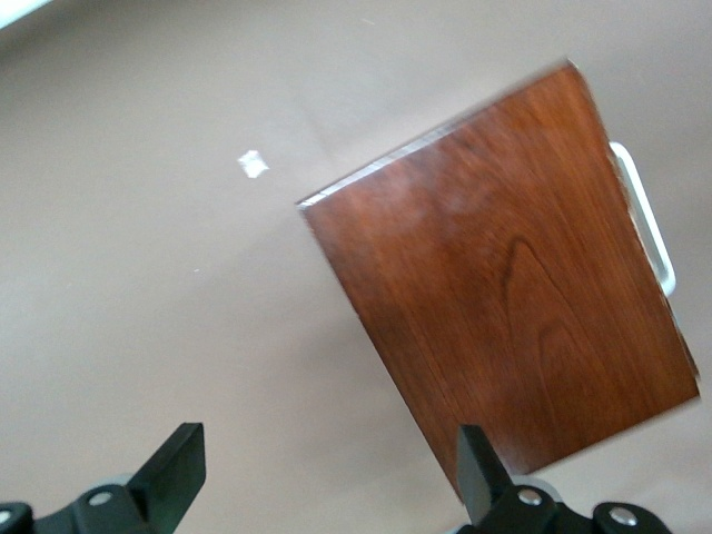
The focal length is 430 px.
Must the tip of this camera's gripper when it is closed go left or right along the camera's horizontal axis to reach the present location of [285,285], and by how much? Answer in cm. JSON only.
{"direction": "left", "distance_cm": 9.3}

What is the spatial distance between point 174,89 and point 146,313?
30.5 cm

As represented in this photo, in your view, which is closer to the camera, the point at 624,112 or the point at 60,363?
the point at 624,112

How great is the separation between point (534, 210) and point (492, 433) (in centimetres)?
21.6

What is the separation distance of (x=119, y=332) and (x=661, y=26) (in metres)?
0.821

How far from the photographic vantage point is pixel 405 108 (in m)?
0.552

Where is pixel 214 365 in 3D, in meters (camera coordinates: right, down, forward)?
(-0.211, 0.136, 0.624)

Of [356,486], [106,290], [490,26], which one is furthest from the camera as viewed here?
[356,486]

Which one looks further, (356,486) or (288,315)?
(356,486)

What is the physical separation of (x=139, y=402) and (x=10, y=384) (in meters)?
0.190

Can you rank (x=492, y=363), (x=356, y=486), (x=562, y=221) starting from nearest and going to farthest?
1. (x=562, y=221)
2. (x=492, y=363)
3. (x=356, y=486)

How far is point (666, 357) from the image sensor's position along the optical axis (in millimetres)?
402

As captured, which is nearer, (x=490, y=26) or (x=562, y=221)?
(x=562, y=221)

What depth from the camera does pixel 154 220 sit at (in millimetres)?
581

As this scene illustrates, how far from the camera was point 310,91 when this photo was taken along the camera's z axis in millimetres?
547

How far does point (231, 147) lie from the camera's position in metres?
0.562

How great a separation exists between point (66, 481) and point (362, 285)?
2.031 ft

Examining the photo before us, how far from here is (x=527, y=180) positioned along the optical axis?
0.367 meters

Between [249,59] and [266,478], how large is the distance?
600 mm

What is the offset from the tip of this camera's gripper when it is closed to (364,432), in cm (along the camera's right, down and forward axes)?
(1.8, 17.8, 48.2)

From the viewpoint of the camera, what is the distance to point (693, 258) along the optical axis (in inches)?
23.28

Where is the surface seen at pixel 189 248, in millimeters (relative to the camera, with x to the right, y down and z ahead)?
(-233, -32, 589)

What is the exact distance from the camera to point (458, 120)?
0.358 metres

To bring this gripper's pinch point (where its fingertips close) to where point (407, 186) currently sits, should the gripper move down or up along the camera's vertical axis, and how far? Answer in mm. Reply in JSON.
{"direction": "up", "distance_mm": 135}

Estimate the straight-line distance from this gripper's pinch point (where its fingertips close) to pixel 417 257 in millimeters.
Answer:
238

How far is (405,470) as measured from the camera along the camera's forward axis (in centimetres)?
65.8

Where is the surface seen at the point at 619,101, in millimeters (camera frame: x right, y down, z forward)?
(334, -219, 549)
